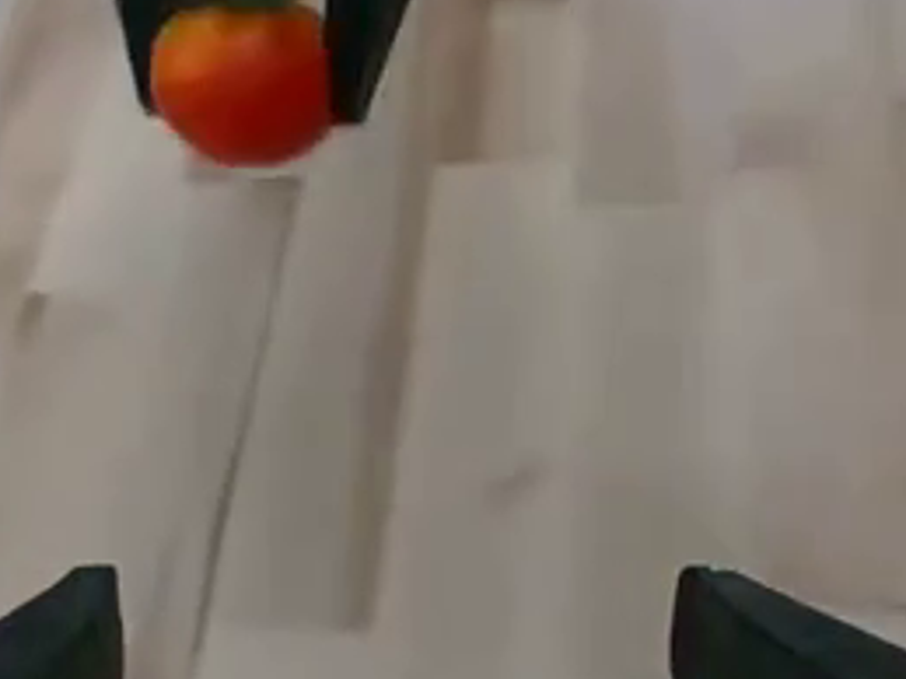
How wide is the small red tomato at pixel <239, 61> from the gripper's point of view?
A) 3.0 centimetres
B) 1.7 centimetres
A) 3.0 centimetres
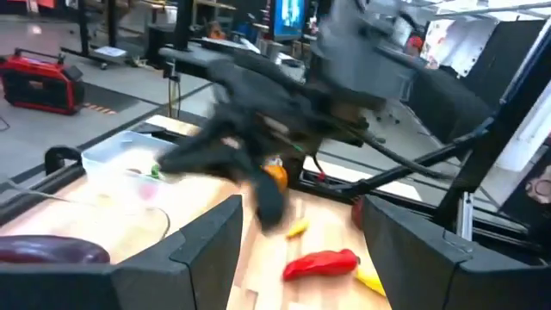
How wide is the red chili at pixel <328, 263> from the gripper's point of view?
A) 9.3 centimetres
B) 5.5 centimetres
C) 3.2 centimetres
C) 3.2 centimetres
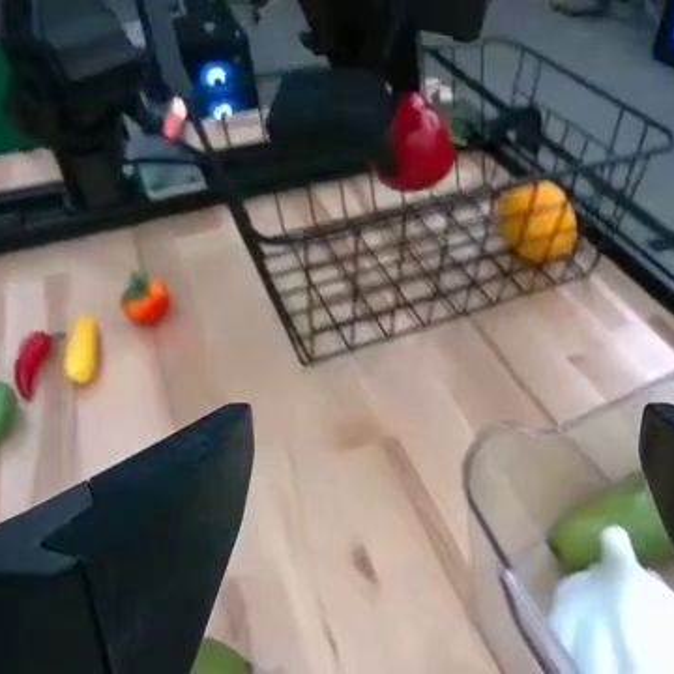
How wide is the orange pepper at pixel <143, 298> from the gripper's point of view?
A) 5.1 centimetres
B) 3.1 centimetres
B) 3.1 centimetres
